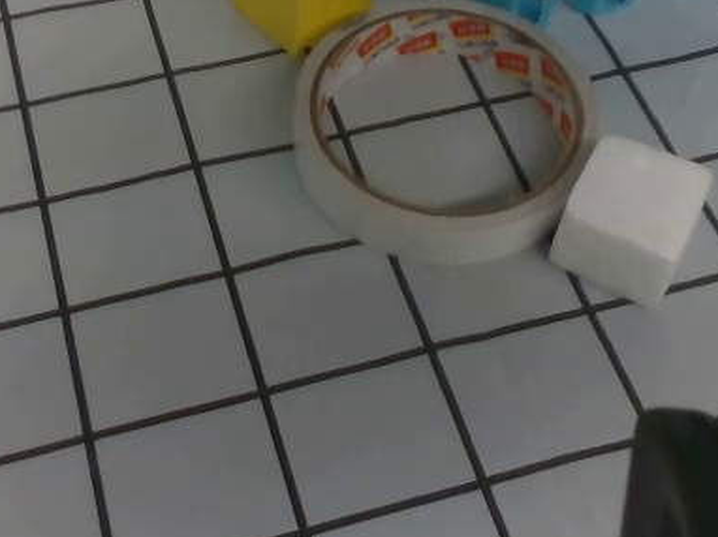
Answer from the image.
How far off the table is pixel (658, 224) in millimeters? It's 28 mm up.
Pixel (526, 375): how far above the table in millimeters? Its height is 0 mm.
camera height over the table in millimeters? The camera is at 291 mm.
